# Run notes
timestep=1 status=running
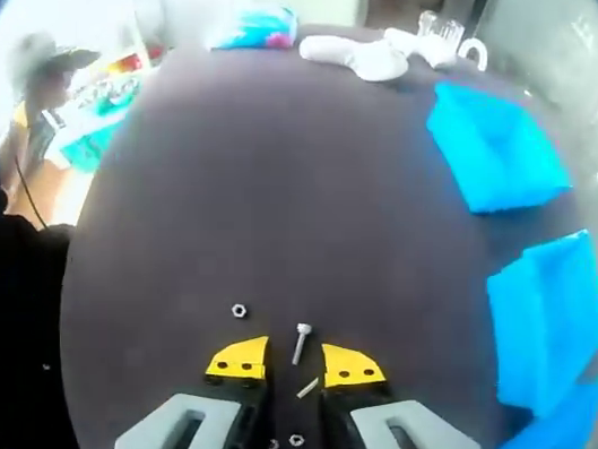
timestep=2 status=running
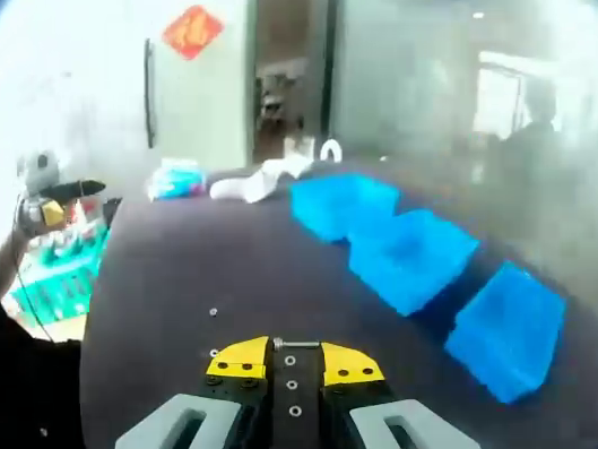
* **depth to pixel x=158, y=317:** 0.223 metres
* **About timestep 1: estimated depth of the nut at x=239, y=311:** 0.134 metres
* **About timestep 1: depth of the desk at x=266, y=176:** 0.178 metres
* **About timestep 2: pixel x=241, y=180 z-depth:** 0.491 metres
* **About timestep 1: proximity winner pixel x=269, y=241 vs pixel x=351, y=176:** pixel x=269, y=241
